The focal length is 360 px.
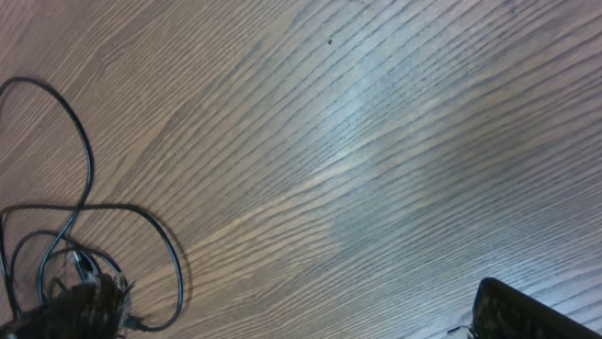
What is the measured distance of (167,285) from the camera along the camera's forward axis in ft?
1.27

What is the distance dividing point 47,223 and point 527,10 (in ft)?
1.74

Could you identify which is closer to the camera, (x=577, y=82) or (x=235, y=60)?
(x=577, y=82)

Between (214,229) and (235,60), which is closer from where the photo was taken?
(235,60)

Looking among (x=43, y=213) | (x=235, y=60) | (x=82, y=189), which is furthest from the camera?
(x=43, y=213)

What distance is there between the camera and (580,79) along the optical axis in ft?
0.77

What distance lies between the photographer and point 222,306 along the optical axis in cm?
37.0

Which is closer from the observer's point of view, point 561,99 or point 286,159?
point 561,99

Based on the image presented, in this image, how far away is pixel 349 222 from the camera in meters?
0.31

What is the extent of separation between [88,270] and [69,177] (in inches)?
4.42

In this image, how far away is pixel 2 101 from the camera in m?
0.42

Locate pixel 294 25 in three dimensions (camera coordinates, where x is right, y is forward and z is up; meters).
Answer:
(-0.005, 0.290, 0.118)

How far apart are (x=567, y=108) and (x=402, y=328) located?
0.709ft

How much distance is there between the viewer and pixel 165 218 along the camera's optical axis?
1.219ft

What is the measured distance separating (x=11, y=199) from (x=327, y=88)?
42.7cm

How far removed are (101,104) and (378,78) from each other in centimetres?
28.5

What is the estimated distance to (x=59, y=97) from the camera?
1.264 ft

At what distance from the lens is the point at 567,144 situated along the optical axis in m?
0.24

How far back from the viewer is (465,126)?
26.4cm

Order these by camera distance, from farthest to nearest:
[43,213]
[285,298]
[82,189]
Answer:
[43,213] > [82,189] > [285,298]

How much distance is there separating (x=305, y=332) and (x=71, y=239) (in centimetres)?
29.7

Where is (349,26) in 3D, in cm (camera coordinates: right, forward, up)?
(3.8, 27.7, 11.2)

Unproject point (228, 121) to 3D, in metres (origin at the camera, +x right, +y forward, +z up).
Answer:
(-0.066, 0.326, 0.044)
